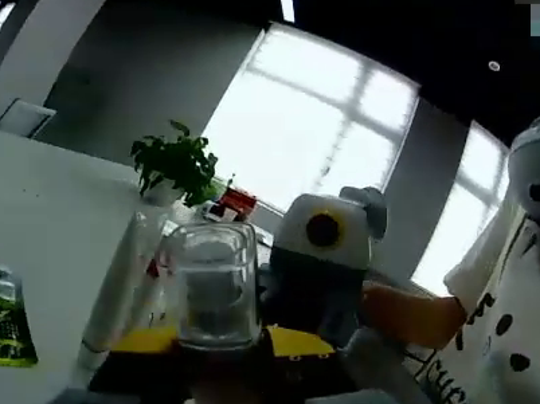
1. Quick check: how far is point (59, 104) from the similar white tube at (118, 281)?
374.1 cm.
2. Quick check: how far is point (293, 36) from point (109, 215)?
274.0 cm.
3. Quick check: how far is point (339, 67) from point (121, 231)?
264.1 cm.
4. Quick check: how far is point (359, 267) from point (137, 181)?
133.4 cm.
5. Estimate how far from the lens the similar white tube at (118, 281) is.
19.9 cm.
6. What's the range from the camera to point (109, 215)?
65.9 cm.
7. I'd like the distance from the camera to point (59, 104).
268.0 cm.
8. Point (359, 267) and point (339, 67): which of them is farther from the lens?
Point (339, 67).
